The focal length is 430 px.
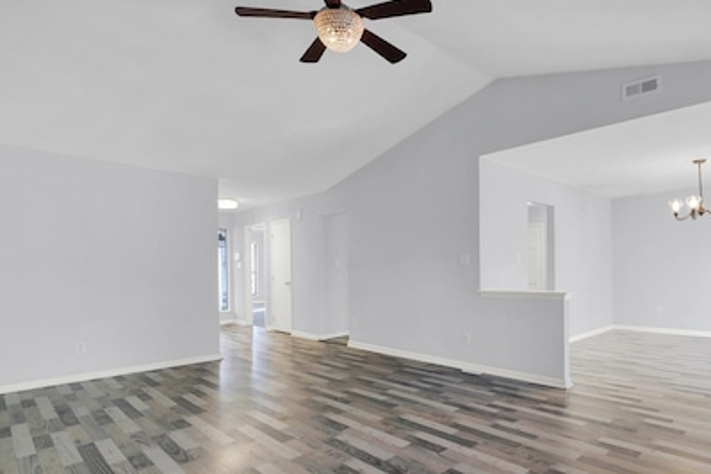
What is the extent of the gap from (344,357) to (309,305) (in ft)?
6.62

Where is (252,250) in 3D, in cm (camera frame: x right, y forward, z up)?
(-215, 982, -34)

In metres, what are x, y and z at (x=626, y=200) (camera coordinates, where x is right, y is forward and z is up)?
(5.12, 7.43, 0.68)

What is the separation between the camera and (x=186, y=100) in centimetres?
451

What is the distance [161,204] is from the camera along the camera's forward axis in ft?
19.4

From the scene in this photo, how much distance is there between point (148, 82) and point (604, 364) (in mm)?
5719

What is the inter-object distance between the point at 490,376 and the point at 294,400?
216 centimetres

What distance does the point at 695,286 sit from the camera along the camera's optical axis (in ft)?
21.0

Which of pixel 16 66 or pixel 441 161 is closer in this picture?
pixel 16 66

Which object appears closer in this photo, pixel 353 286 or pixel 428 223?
pixel 428 223

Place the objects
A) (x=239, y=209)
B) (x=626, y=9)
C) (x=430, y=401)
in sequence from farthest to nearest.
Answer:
(x=239, y=209) → (x=430, y=401) → (x=626, y=9)

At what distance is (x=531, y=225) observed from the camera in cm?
718

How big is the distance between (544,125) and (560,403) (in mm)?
2773

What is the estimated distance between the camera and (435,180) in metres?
5.47

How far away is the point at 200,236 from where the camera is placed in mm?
6193

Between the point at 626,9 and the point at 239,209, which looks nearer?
the point at 626,9

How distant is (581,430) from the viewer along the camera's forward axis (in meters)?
2.90

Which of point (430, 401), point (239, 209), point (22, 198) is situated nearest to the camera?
point (430, 401)

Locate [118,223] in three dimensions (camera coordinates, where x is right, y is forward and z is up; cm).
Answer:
(-273, 558, 12)

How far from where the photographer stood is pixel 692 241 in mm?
6513

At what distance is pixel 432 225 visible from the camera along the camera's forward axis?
215 inches

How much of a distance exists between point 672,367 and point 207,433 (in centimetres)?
492

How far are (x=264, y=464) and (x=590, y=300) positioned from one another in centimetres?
628
